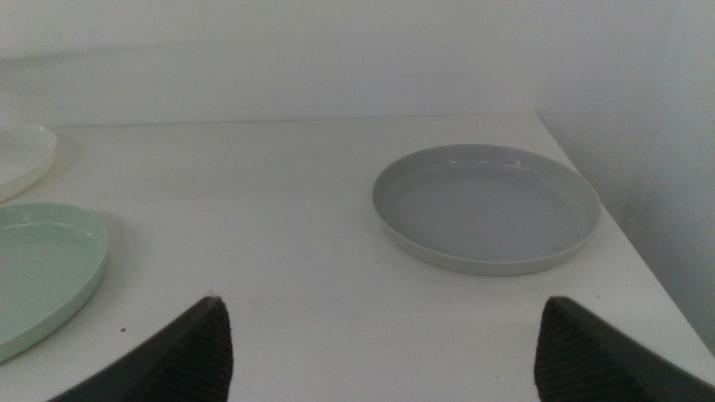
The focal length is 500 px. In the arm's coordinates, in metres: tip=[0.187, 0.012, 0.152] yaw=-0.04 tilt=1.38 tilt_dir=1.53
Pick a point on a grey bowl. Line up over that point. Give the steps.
Grey bowl: at (485, 207)
Going straight down, the gripper lands: below the picture
Error right in the picture ~ 0.103 m
Error up in the picture ~ 0.286 m
Picture right, in the arm's axes = (cos(yaw), sin(yaw)) = (cos(-0.04), sin(-0.04)) = (0.999, -0.040)
Picture up, in the arm's axes = (-sin(yaw), cos(yaw)) = (0.040, 0.999)
Move = error right * picture right + error up * picture up = 0.103 * (0.999, -0.040) + 0.286 * (0.040, 0.999) = (0.114, 0.282) m
New position = tip + move = (0.187, 0.012) + (0.114, 0.282) = (0.301, 0.294) m
Distance to move = sqrt(0.114**2 + 0.282**2) = 0.304 m
Lined up to begin with (within 0.02 m)? 0.304 >= 0.02, so no
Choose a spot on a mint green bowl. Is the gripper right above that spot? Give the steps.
Mint green bowl: at (40, 274)
Going straight down, the gripper lands: below the picture
Error right in the picture ~ -0.243 m
Error up in the picture ~ 0.207 m
Picture right, in the arm's axes = (cos(yaw), sin(yaw)) = (cos(-0.04), sin(-0.04)) = (0.999, -0.040)
Picture up, in the arm's axes = (-sin(yaw), cos(yaw)) = (0.040, 0.999)
Move = error right * picture right + error up * picture up = -0.243 * (0.999, -0.040) + 0.207 * (0.040, 0.999) = (-0.234, 0.217) m
New position = tip + move = (0.187, 0.012) + (-0.234, 0.217) = (-0.047, 0.229) m
Distance to move = sqrt((-0.234)**2 + 0.217**2) = 0.319 m
Lined up (within 0.02 m)? 0.319 >= 0.02, so no
